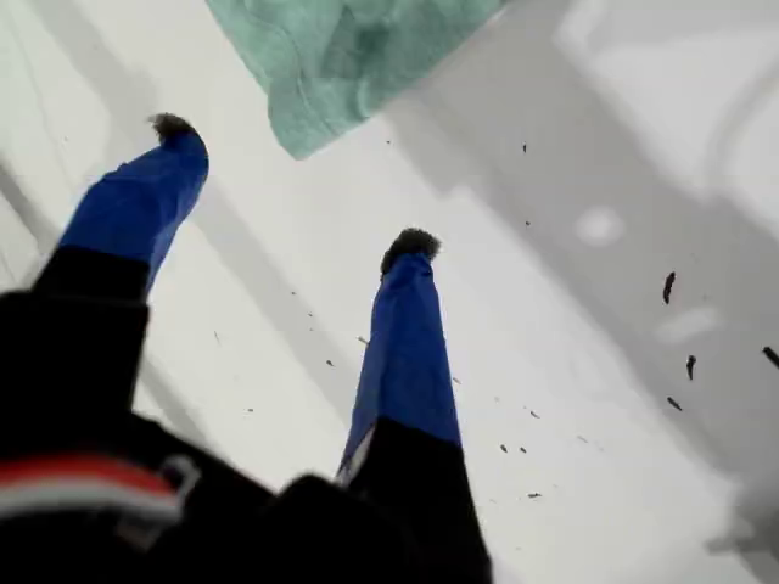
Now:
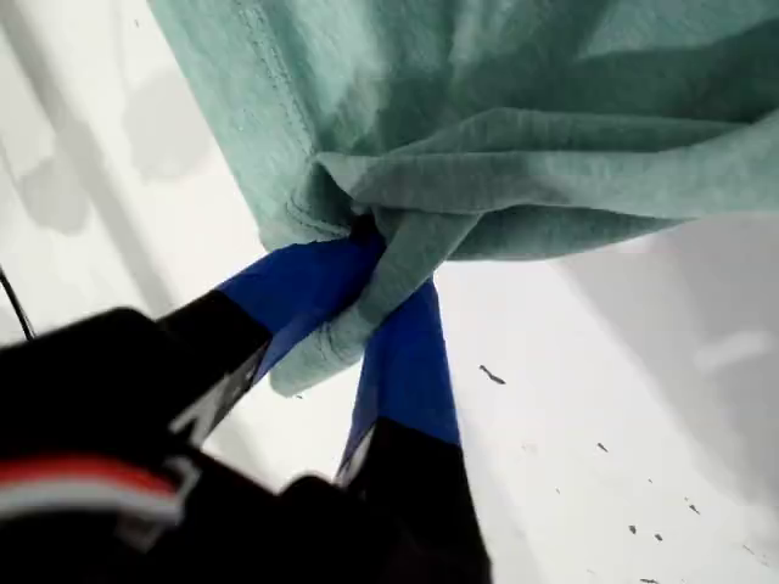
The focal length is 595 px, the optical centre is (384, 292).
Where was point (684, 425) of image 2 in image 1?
[499, 322]
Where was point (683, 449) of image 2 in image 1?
[507, 345]
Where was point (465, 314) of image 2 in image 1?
[333, 282]
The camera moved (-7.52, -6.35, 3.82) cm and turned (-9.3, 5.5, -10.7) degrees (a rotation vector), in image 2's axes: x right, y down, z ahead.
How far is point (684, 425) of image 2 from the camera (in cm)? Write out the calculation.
Match in image 1: (499, 322)
Lens distortion: small
Without the rotation = (499, 322) rotated by (9.3, -5.5, 10.7) degrees = (443, 241)
Disparity in x = 443 - 684 = -241 px
Pixels from centre = 443 - 384 = 59 px
Depth = (focal length * move right - pixels from centre * move ahead) / disparity = (595 * (-7.52) - 59 * 3.82) / (-241) = (-4474.4 - 225.38) / (-241) = -4699.78 / (-241) = 19.5 cm
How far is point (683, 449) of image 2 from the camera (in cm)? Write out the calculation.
Match in image 1: (507, 345)
Lens distortion: small
Without the rotation = (507, 345) rotated by (9.3, -5.5, 10.7) degrees = (445, 265)
Disparity in x = 445 - 683 = -238 px
Pixels from centre = 445 - 384 = 61 px
Depth = (focal length * move right - pixels from centre * move ahead) / disparity = (595 * (-7.52) - 61 * 3.82) / (-238) = (-4474.4 - 233.02) / (-238) = -4707.42 / (-238) = 19.8 cm
